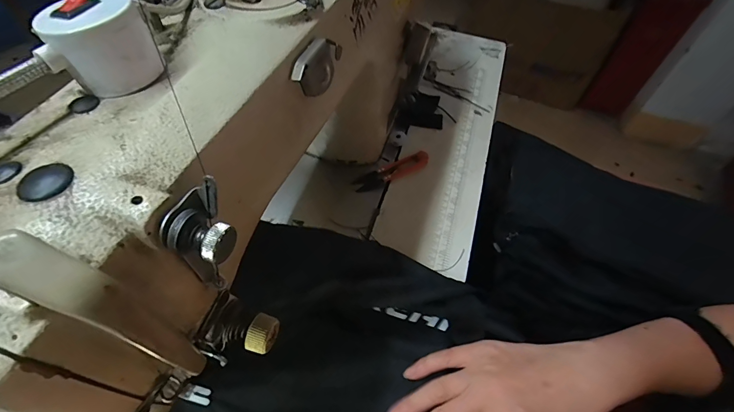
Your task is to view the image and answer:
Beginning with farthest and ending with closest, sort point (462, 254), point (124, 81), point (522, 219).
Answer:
point (522, 219) → point (462, 254) → point (124, 81)

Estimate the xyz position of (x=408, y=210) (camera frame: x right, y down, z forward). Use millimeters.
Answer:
(47, 5, 418)

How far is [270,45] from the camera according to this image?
0.186 metres

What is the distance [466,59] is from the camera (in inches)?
23.31

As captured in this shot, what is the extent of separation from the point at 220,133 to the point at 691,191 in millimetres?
1505

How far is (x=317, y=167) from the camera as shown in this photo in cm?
45.1

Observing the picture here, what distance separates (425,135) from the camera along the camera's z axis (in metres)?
0.487

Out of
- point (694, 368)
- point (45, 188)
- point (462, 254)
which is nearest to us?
point (45, 188)

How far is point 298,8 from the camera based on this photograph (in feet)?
0.662

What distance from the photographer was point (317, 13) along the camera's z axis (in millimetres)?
211

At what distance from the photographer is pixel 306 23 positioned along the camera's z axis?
20.5 cm

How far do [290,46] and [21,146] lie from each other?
0.121 metres

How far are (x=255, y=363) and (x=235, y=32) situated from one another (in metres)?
0.248

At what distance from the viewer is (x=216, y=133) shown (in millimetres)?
152

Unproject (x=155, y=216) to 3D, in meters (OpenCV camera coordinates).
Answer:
(-0.072, 0.004, 0.124)

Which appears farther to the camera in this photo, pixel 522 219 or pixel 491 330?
pixel 522 219

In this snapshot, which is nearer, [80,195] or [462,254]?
[80,195]

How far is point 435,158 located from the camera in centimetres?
46.3

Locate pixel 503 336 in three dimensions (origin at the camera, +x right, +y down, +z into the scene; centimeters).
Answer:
(11.7, 11.2, 31.1)

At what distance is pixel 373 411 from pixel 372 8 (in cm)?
32.0

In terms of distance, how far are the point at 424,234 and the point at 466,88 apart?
0.268 metres

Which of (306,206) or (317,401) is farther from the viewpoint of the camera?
(306,206)

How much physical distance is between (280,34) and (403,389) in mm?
283
